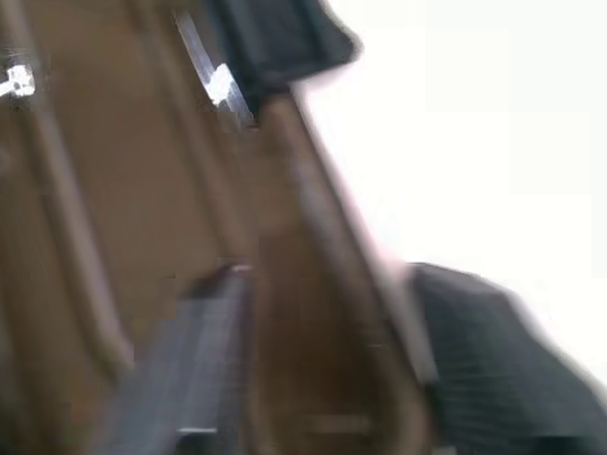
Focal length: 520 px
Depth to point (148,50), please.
10.5 centimeters
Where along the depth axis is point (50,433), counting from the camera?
7.9 centimeters
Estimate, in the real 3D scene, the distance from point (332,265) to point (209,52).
4.9 centimeters
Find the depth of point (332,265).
9.4 centimeters
